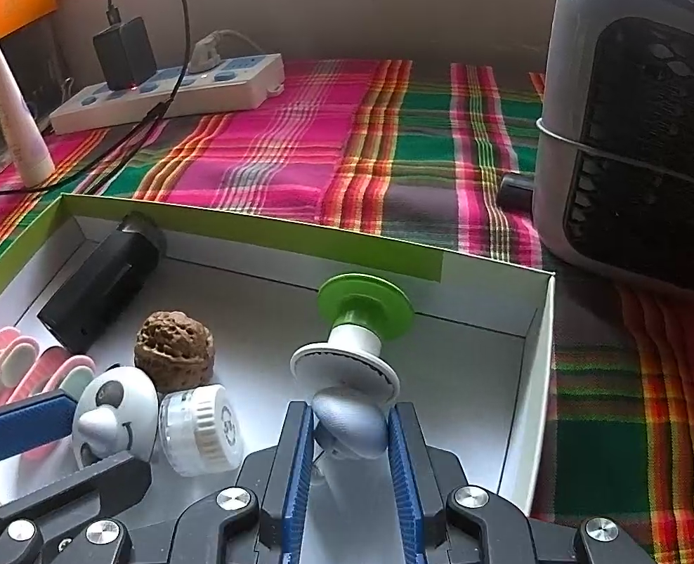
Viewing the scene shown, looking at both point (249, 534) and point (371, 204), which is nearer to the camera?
point (249, 534)

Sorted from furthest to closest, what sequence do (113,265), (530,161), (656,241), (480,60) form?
(480,60), (530,161), (113,265), (656,241)

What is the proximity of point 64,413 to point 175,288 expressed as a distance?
0.251 feet

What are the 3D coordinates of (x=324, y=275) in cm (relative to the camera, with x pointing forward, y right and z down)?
(16.6, -0.8, -0.2)

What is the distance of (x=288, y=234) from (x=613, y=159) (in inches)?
4.81

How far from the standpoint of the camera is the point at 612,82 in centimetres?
11.2

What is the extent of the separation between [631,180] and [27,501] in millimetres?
211

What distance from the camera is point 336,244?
0.502 ft

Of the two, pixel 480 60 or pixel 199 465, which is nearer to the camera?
pixel 199 465

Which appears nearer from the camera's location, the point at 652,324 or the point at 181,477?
the point at 181,477

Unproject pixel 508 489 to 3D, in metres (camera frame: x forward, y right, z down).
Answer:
(0.101, 0.044, 0.056)

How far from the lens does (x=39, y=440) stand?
0.383 ft

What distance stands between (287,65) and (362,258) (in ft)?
1.079

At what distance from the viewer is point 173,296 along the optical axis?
180 mm

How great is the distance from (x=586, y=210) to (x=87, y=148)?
15.19 inches

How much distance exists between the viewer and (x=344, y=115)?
11.67 inches

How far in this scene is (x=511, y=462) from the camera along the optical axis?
11.1 centimetres

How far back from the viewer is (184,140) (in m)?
0.298

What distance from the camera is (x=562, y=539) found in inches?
2.54

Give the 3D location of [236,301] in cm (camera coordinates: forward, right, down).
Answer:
(17.5, -4.6, 0.8)

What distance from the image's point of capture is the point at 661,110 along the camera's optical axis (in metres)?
0.108

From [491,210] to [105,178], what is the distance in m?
0.260

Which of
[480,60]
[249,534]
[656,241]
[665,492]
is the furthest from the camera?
[480,60]
